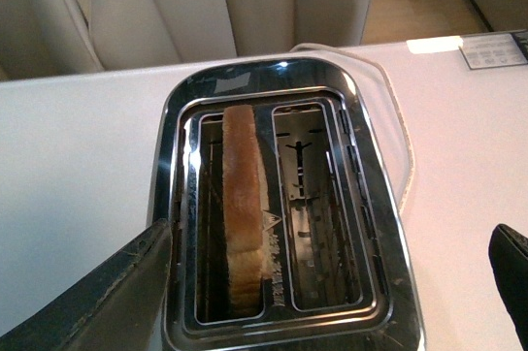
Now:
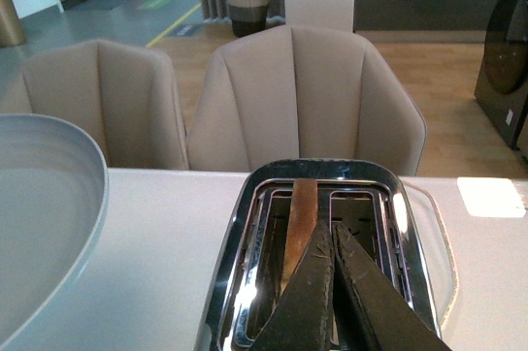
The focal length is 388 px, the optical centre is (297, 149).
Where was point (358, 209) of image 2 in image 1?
[307, 122]
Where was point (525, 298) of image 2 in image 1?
[478, 165]
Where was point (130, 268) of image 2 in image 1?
[61, 202]
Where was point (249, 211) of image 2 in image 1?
[175, 151]
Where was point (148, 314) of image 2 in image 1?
[94, 250]
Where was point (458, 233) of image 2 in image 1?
[412, 105]
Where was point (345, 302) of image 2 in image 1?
on the gripper
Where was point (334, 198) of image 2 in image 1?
[277, 114]
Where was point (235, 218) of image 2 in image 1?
[159, 160]
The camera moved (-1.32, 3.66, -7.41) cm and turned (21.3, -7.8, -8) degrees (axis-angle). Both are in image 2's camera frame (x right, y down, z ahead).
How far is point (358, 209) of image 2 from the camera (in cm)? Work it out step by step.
Same point in image 1: (307, 122)
Lens distortion: small
Corrected for the turn = (307, 122) rotated by (-21.3, 7.8, 8) degrees = (356, 276)
Disparity in y = 276 - 209 = 67 px
Pixels from centre = 276 - 149 = 127 px
Depth = (focal length * move down - pixels from centre * move ahead) / disparity = (388 * 3.66 - 127 * (-7.41)) / 67 = (1420.08 - (-941.07)) / 67 = 2361.15 / 67 = 35.2 cm
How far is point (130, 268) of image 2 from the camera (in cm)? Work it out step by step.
Same point in image 1: (61, 202)
Lens distortion: small
Corrected for the turn = (61, 202) rotated by (-21.3, 7.8, 8) degrees = (92, 320)
Disparity in y = 320 - 268 = 52 px
Pixels from centre = 320 - 149 = 171 px
Depth = (focal length * move down - pixels from centre * move ahead) / disparity = (388 * 3.66 - 171 * (-7.41)) / 52 = (1420.08 - (-1267.11)) / 52 = 2687.19 / 52 = 51.7 cm
